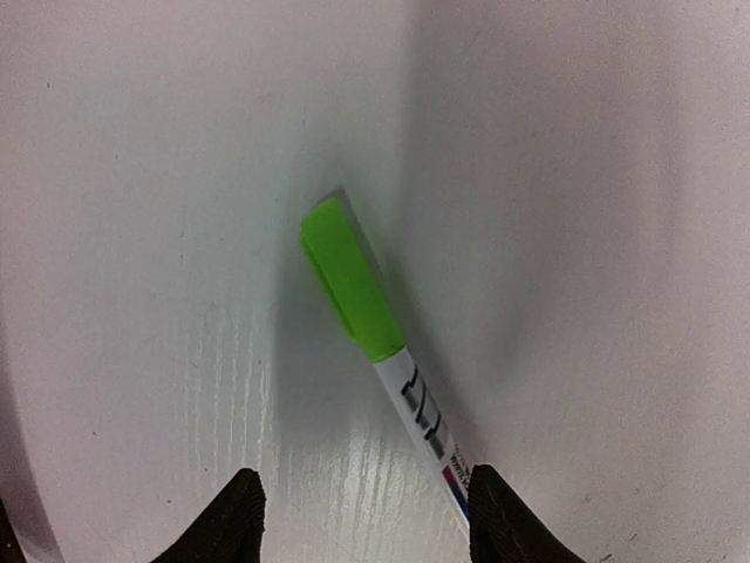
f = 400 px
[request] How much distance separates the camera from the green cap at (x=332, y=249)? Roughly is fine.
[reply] 10 cm
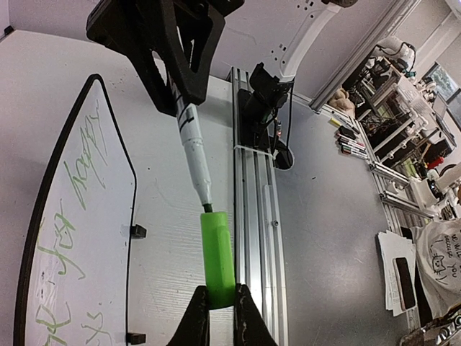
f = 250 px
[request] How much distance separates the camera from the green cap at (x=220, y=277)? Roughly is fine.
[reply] 9 cm
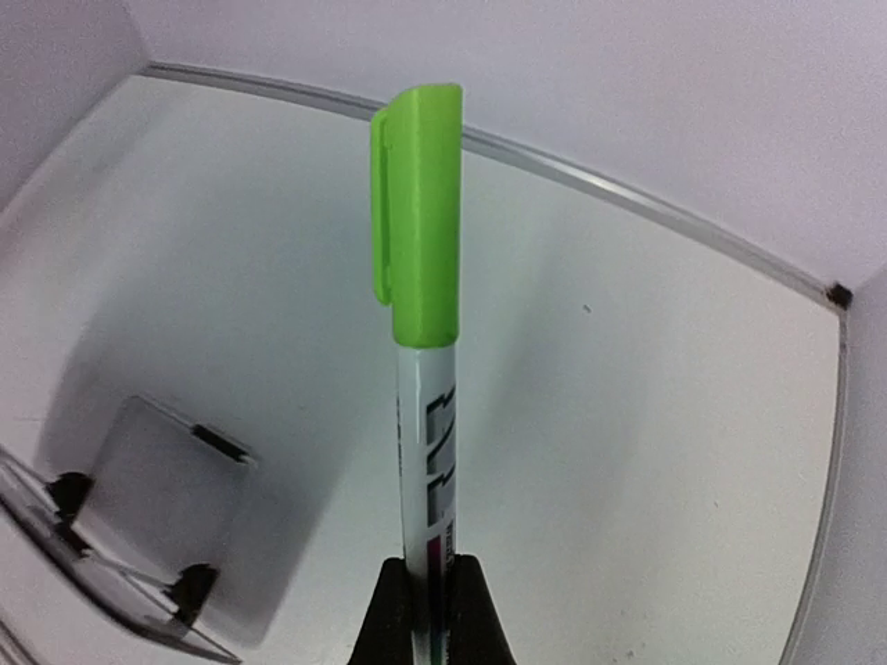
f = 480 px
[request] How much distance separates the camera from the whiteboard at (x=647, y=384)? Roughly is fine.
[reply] 39 cm
